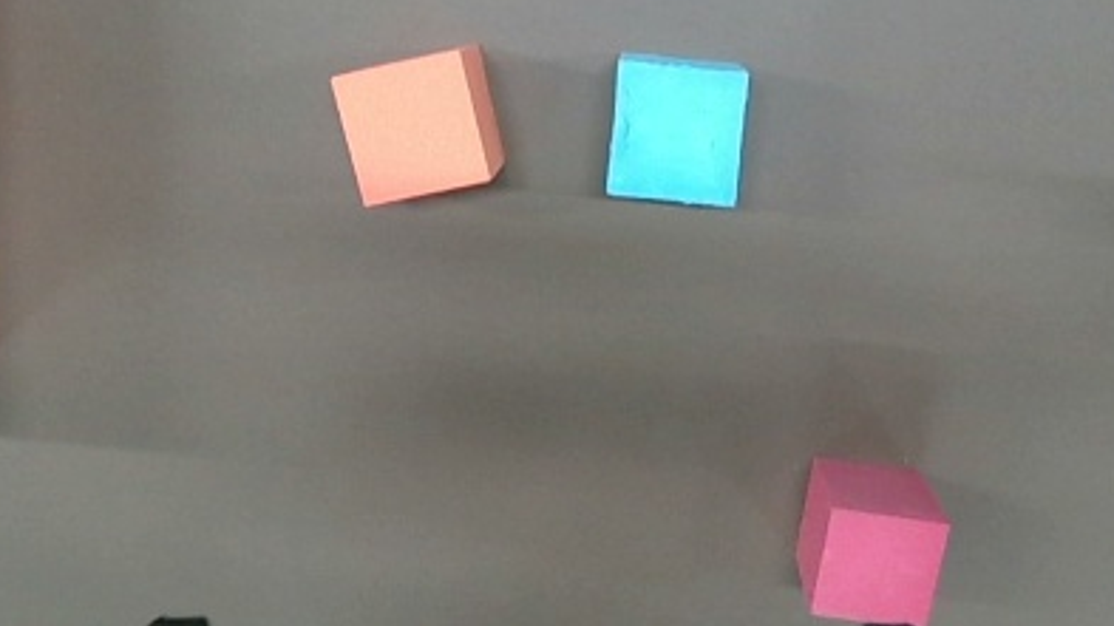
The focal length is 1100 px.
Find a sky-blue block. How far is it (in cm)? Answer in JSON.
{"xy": [678, 109], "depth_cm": 48.3}
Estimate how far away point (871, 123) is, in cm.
54.5
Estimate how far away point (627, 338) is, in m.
0.574
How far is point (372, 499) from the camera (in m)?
0.599
